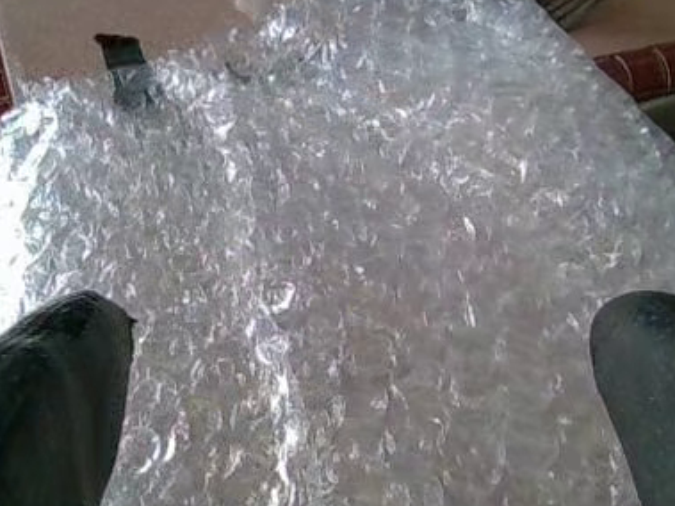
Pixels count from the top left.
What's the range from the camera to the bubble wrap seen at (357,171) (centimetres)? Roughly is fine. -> 19cm
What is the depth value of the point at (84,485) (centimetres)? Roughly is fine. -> 8cm
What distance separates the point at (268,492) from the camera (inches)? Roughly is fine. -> 5in
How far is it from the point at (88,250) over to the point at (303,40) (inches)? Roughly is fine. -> 4in
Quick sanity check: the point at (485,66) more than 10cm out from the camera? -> Yes
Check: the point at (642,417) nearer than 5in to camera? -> Yes
